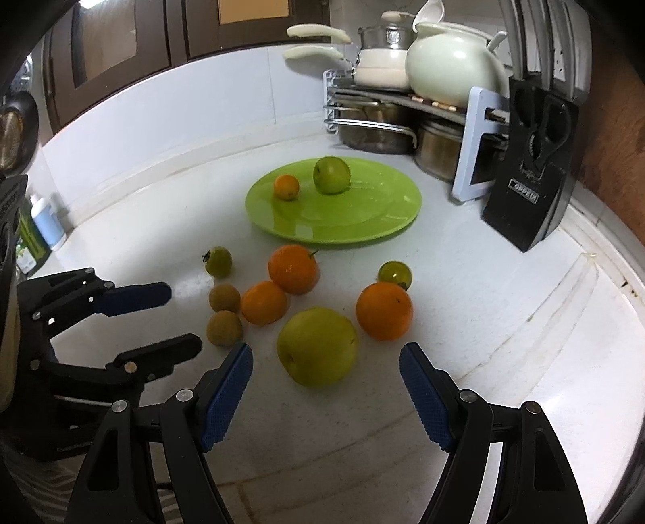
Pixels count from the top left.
- Which side of the image, left or right, is farther from the white kettle?
- Left
- To move the white kettle to the centre of the picture, should it be slid right or left?
- Left
